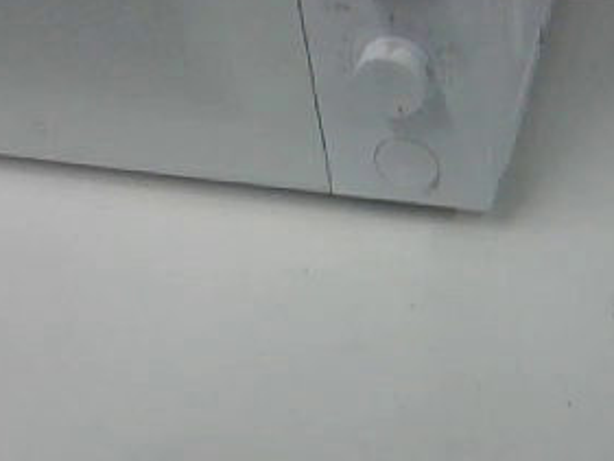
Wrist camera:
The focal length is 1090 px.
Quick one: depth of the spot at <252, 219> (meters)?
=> 0.629m
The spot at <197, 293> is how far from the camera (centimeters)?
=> 59.1cm
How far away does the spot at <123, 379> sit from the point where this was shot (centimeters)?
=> 55.6cm
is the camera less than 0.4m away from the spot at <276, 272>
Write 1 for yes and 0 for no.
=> 0
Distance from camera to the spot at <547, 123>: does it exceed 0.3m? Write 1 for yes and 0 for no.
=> 1
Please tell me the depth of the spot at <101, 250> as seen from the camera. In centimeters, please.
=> 62.5cm
